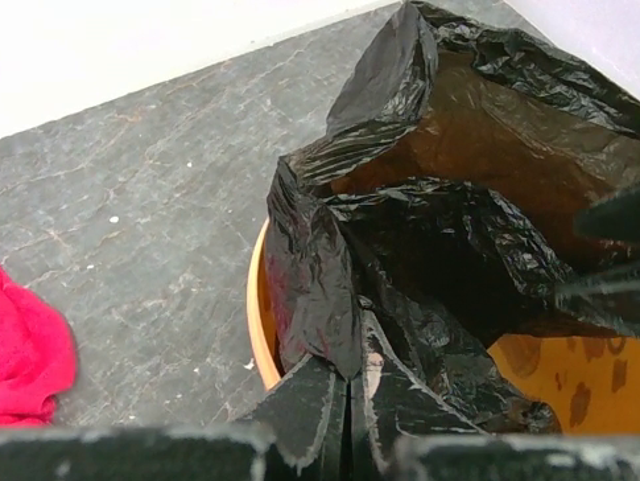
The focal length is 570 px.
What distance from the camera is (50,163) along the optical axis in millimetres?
603

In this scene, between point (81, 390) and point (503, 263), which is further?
point (81, 390)

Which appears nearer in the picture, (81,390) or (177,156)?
(81,390)

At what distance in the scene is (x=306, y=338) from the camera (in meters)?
0.12

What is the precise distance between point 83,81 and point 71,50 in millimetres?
40

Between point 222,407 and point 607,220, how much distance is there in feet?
1.19

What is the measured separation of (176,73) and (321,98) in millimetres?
173

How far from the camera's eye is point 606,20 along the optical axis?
75.1cm

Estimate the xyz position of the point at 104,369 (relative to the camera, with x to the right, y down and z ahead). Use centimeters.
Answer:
(-18.3, 11.0, 49.7)

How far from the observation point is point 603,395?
12.74 inches

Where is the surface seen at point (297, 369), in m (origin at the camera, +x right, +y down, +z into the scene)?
(-0.004, 0.023, 0.104)

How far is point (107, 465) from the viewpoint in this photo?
33 mm

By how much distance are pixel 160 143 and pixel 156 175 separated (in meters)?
0.04

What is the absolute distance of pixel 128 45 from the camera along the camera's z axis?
649 mm

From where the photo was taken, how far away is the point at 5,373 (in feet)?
1.52

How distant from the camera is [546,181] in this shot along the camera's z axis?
0.804ft

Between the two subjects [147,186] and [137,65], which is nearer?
[147,186]

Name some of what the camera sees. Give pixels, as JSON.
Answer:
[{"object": "trash bag", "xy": [478, 238]}]
